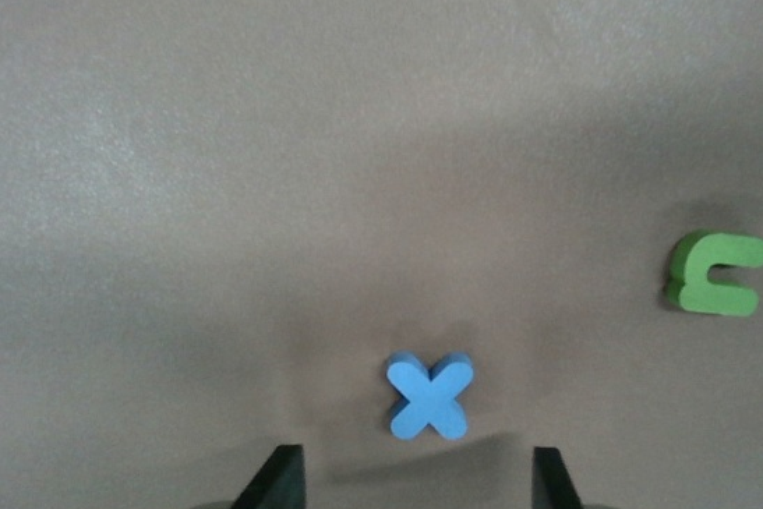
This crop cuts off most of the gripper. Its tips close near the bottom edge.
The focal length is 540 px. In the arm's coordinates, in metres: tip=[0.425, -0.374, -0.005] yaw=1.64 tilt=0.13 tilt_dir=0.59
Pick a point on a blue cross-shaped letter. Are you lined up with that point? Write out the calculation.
Blue cross-shaped letter: pixel (428, 393)
Going straight down, the gripper lands at: (416, 483)
Error right in the image ~ 0.004 m
Error up in the image ~ 0.033 m
Image right, in the arm's axes = (cos(yaw), sin(yaw)) = (cos(1.64), sin(1.64)) = (-0.069, 0.998)
Image up, in the arm's axes = (-sin(yaw), cos(yaw)) = (-0.998, -0.069)
Move = error right * image right + error up * image up = 0.004 * (-0.069, 0.998) + 0.033 * (-0.998, -0.069) = (-0.033, 0.002) m
Target = tip + move = (0.425, -0.374) + (-0.033, 0.002) = (0.392, -0.372) m
Length of the move = sqrt((-0.033)**2 + 0.002**2) = 0.033 m
Lined up (within 0.02 m)? 0.033 >= 0.02, so no
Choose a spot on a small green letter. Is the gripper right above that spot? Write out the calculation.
Small green letter: pixel (705, 250)
Going straight down, the gripper lands at: (416, 483)
Error right in the image ~ 0.082 m
Error up in the image ~ 0.071 m
Image right, in the arm's axes = (cos(yaw), sin(yaw)) = (cos(1.64), sin(1.64)) = (-0.069, 0.998)
Image up, in the arm's axes = (-sin(yaw), cos(yaw)) = (-0.998, -0.069)
Move = error right * image right + error up * image up = 0.082 * (-0.069, 0.998) + 0.071 * (-0.998, -0.069) = (-0.077, 0.077) m
Target = tip + move = (0.425, -0.374) + (-0.077, 0.077) = (0.348, -0.297) m
Length of the move = sqrt((-0.077)**2 + 0.077**2) = 0.109 m
Lined up (within 0.02 m)? 0.109 >= 0.02, so no
